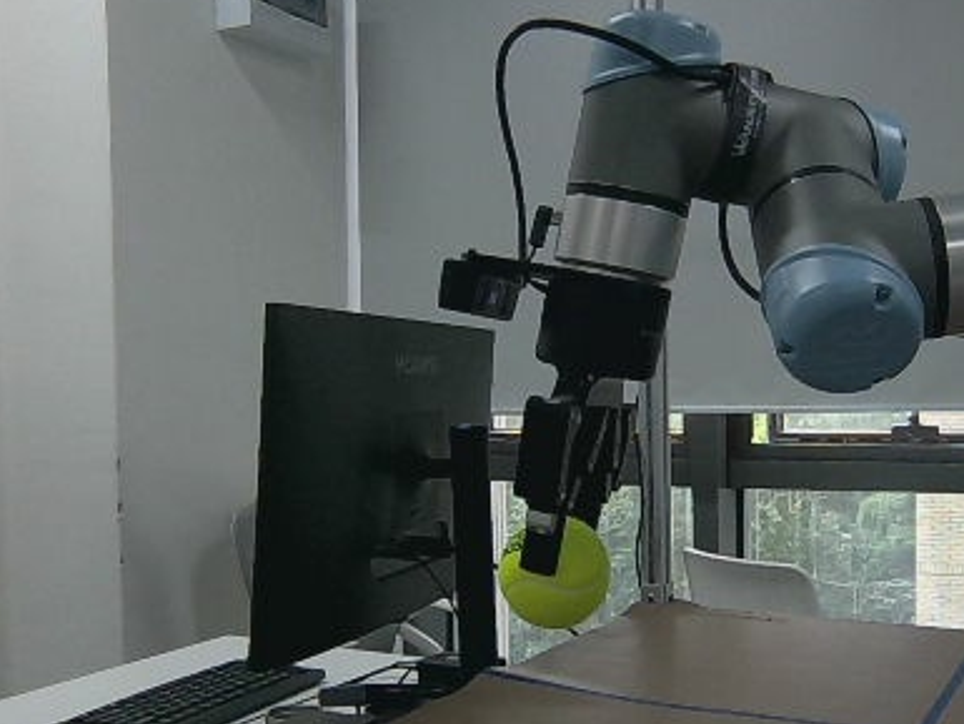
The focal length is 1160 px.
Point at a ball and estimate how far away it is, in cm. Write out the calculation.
Position in the image: (554, 599)
Edges: (504, 591), (608, 560)
Size in the image = √((608 - 504)² + (591 - 560)²) = 109 px
True size ≈ 6.3 cm
Depth = focal length × true size / size in the image = 1160 × 6.3 / 109 = 67.0 cm
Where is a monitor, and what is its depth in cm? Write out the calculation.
Position in the image: (376, 399)
Edges: (374, 629), (385, 316)
Size in the image = √((385 - 374)² + (629 - 316)²) = 313 px
True size ≈ 31.4 cm
Depth = focal length × true size / size in the image = 1160 × 31.4 / 313 = 116.4 cm
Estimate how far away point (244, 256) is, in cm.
258.1
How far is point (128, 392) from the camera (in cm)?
227.8
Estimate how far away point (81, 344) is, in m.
2.275
